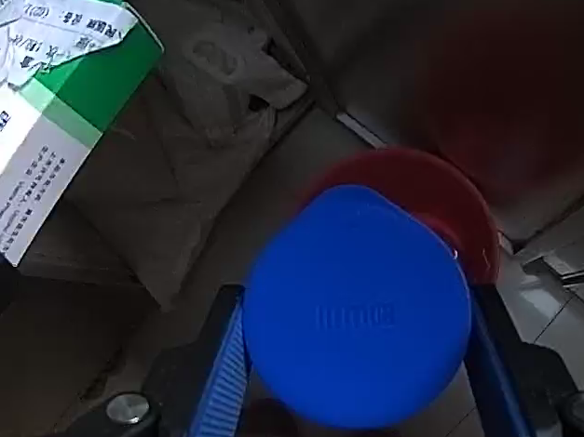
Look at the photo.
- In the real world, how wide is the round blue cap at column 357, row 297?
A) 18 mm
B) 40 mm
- B) 40 mm
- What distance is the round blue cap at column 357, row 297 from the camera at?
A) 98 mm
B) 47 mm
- A) 98 mm
